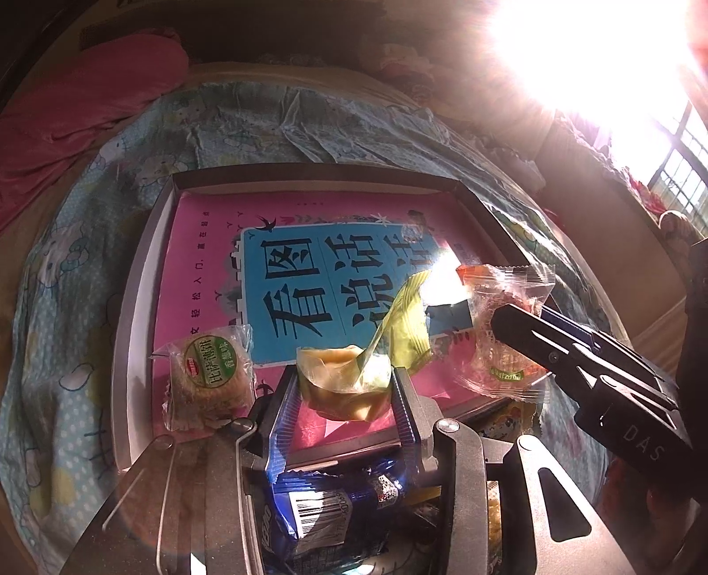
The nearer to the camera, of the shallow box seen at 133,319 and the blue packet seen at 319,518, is the blue packet.
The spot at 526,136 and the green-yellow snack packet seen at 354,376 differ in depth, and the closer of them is the green-yellow snack packet seen at 354,376.
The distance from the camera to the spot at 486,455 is 2.6 in.
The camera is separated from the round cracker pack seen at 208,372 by 4.3 in.
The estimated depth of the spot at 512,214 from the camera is 13.9 in.
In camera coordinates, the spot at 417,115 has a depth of 22.0 in.
